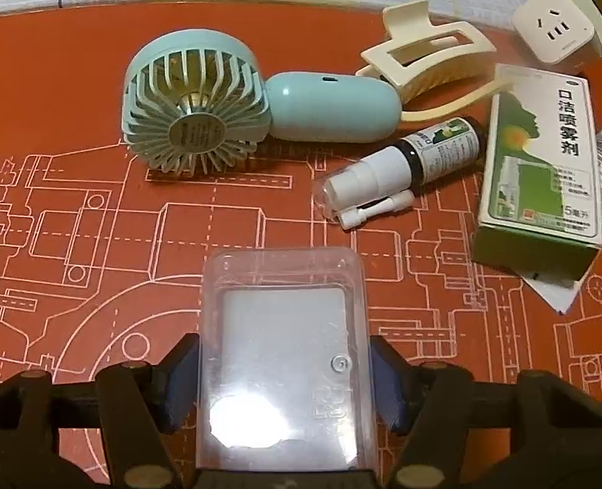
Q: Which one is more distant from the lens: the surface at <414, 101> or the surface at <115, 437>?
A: the surface at <414, 101>
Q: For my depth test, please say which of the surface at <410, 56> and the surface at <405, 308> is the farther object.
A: the surface at <410, 56>
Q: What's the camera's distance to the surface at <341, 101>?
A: approximately 199 millimetres
